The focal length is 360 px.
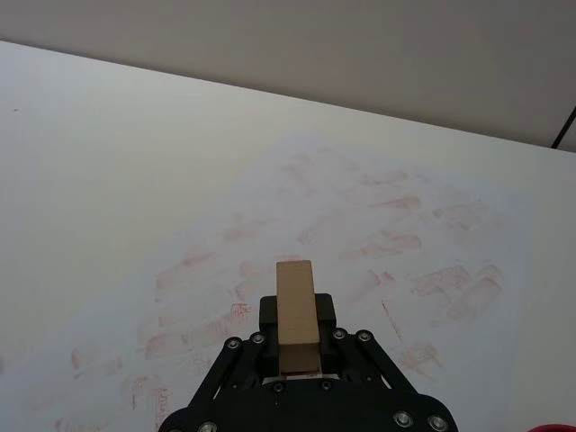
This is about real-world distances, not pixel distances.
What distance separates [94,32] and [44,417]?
1.508 feet

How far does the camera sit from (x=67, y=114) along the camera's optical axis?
0.33 metres

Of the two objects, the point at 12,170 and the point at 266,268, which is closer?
the point at 266,268

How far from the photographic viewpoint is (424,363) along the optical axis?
190 millimetres

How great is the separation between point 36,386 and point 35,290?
60 mm

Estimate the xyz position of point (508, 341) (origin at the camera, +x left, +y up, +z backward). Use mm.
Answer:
(-123, -71, -197)

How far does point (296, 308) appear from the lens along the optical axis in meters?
0.15

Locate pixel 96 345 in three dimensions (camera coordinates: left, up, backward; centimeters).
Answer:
(10.5, -7.0, -19.0)

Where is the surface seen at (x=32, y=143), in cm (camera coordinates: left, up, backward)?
(22.2, 6.3, -30.3)

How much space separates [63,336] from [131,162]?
146 mm

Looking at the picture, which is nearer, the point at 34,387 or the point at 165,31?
the point at 34,387

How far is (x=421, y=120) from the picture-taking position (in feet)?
1.22

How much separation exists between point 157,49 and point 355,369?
45.2cm

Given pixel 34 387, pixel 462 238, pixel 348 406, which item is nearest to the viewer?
pixel 348 406

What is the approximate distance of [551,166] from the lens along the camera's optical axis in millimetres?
301

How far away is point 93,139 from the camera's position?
30.8 centimetres

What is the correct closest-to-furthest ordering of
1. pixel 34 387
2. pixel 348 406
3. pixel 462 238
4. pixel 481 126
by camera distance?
1. pixel 348 406
2. pixel 34 387
3. pixel 462 238
4. pixel 481 126

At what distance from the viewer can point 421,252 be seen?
9.22 inches

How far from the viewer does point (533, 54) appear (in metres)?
0.31

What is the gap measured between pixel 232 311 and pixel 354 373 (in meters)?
0.09

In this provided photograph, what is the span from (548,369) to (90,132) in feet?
1.24

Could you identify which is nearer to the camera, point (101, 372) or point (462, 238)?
point (101, 372)

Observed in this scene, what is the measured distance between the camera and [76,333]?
0.19 metres
